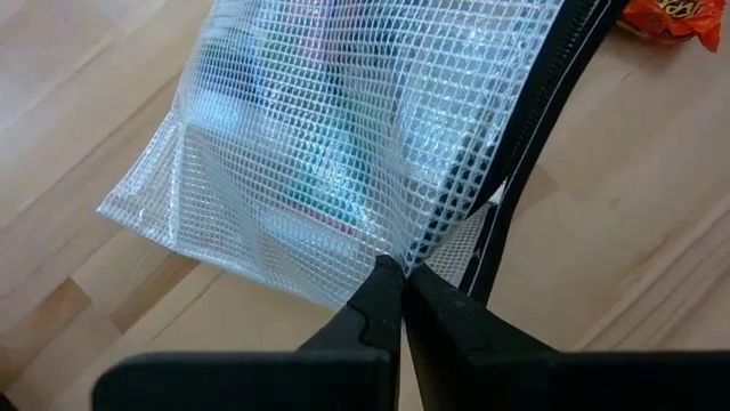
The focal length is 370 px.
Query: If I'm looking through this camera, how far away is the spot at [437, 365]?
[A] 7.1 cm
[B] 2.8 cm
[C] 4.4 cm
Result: [A] 7.1 cm
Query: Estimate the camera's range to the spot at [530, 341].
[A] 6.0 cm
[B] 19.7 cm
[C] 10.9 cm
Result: [A] 6.0 cm
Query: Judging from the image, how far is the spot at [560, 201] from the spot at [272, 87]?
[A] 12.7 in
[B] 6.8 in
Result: [B] 6.8 in
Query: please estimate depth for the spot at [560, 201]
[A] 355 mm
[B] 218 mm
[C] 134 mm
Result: [B] 218 mm
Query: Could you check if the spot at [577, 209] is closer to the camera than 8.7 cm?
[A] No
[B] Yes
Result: [A] No
